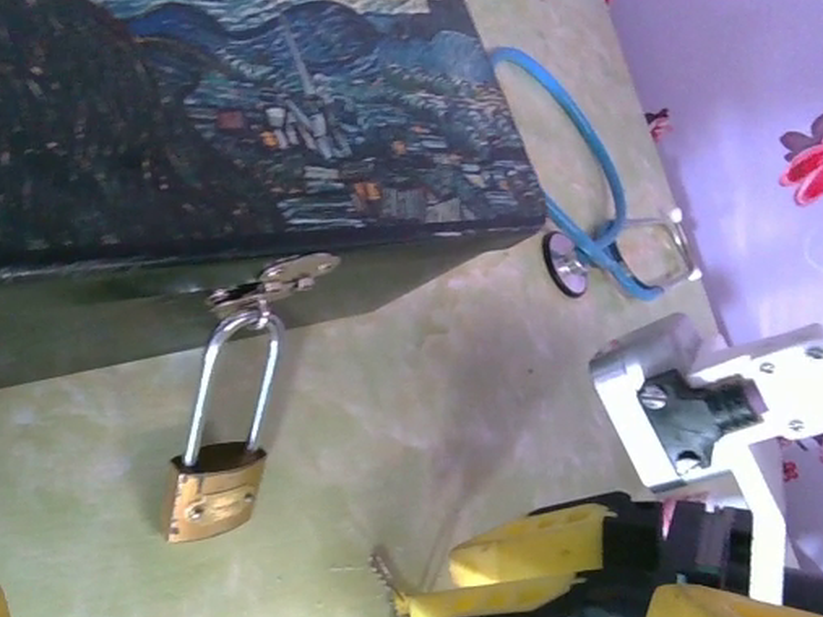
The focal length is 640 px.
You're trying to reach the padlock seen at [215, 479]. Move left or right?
Left, as far as I can tell.
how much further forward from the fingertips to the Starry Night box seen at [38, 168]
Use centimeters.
That'd be 4 centimeters.
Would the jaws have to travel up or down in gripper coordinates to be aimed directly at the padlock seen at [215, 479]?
It's down in the gripper's frame.
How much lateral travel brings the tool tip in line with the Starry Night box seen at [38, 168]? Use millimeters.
Roughly 49 millimeters to the left.
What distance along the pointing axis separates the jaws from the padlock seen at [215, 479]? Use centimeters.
The padlock seen at [215, 479] is 7 centimeters ahead.
